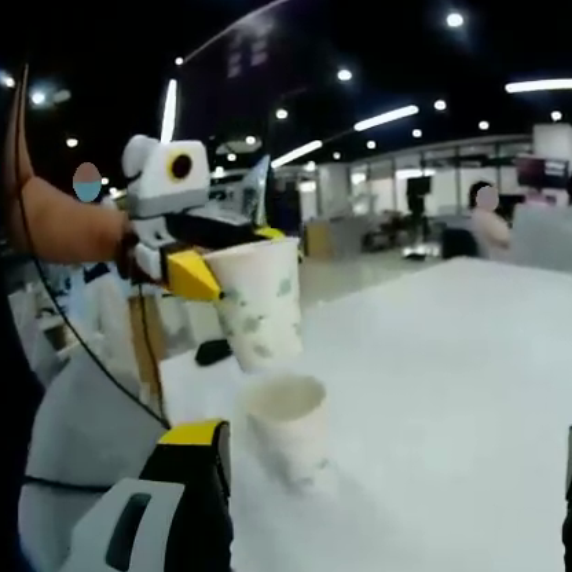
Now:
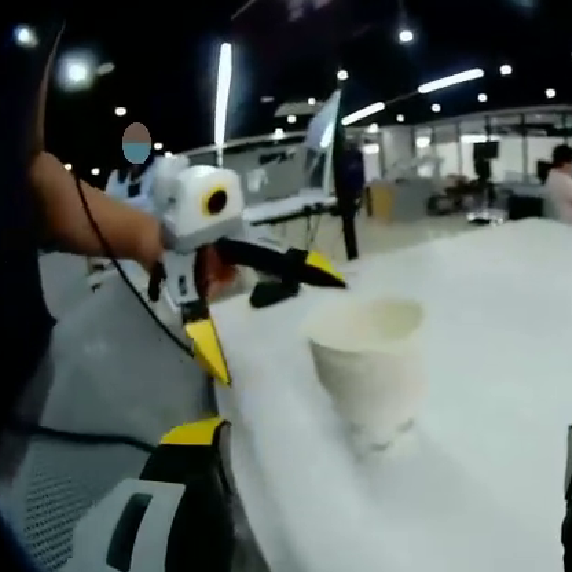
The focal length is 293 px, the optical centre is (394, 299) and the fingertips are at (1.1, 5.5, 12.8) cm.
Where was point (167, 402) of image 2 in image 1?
[134, 453]
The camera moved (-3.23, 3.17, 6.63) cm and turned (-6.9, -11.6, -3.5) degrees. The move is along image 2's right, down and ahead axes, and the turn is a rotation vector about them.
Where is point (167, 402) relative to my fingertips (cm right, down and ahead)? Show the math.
Same point in image 1: (134, 453)
Lens distortion: too large to triangulate
Depth ~ 21.0 cm
Right of the camera ~ -22.5 cm
Down from the camera ~ 10.2 cm
From the fingertips = (right, down, depth) - fingertips = (-22.5, 10.2, 21.0) - (1.1, 5.5, 12.8) = (-23.6, 4.7, 8.2) cm
Between the fingers? no
